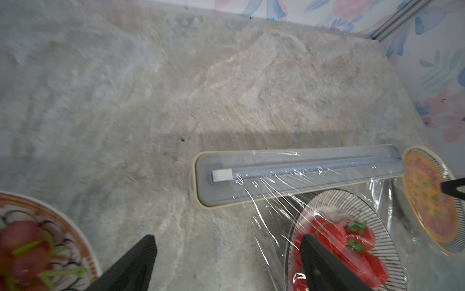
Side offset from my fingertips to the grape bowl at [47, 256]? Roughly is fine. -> Left 141 mm.
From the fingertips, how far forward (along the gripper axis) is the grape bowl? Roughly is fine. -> 15 mm.
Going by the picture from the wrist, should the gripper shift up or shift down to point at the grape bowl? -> Down.
